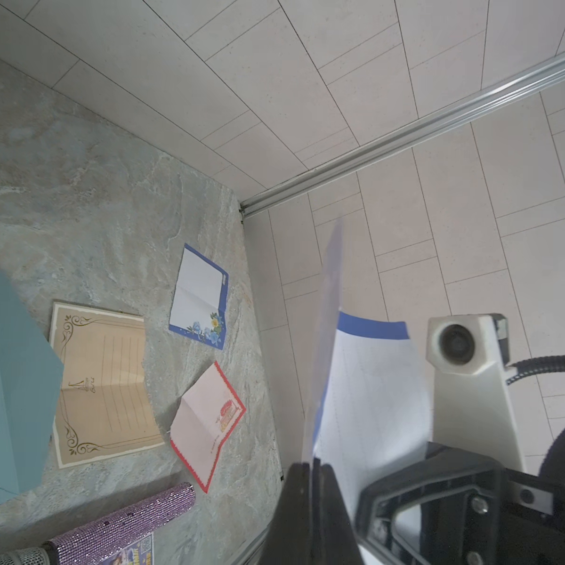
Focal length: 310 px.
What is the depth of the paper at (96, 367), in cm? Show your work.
True span ≈ 17.8 cm
Edges: (86, 307), (111, 456)
Span in pixels = √((111 - 86)² + (456 - 307)²) = 151 px
Distance = focal length × true span / span in pixels = 310 × 17.8 / 151 = 36.5 cm
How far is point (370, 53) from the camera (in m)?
0.475
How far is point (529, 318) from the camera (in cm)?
58.3
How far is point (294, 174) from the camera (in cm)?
74.7
